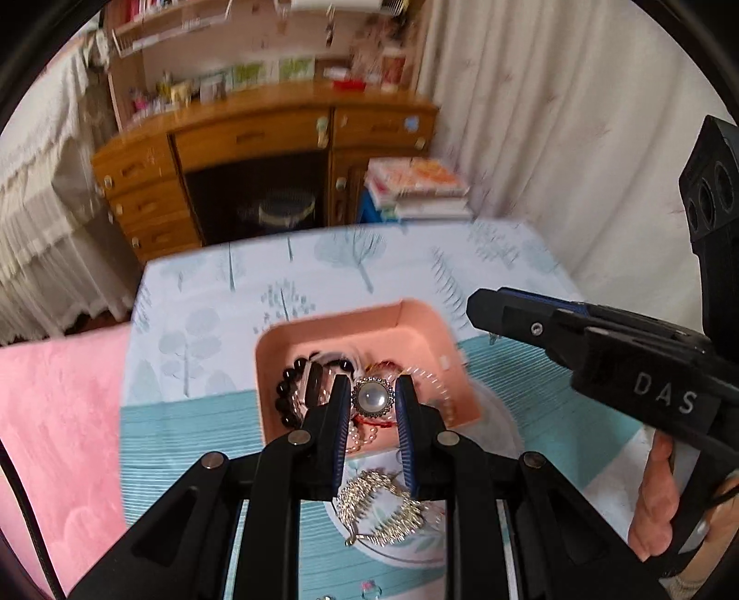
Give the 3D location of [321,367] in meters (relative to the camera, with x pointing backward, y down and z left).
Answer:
(-0.255, 0.049, 0.042)

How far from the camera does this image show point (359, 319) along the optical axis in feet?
0.91

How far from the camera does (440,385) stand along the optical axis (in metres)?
0.27

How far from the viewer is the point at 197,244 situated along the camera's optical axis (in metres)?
0.93

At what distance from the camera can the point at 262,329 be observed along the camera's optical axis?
295 mm

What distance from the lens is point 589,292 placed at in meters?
0.40

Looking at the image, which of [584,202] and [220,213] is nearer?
[584,202]

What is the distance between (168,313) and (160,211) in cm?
76.1

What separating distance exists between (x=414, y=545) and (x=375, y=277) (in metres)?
0.30

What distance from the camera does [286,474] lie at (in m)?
0.06

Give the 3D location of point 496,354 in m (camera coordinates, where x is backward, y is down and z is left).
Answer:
(-0.304, 0.048, -0.149)

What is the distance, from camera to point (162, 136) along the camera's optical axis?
553 mm

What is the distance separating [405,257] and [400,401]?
29.7 centimetres

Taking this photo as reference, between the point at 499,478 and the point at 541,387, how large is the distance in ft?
0.92

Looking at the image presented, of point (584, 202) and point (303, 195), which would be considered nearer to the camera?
point (584, 202)

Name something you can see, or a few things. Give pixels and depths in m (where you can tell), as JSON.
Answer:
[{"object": "pink blanket", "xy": [55, 406]}, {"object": "wooden dresser", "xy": [258, 152], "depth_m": 0.725}, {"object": "round pearl brooch", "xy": [372, 399], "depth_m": 0.127}, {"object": "light blue tree-print cloth", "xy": [323, 263], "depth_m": 0.356}, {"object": "pink jewelry box", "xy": [415, 330], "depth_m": 0.304}, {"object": "gold leaf-shaped hair comb", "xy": [383, 507], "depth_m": 0.206}]

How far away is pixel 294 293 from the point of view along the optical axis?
0.33 m

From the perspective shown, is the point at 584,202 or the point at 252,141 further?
the point at 252,141
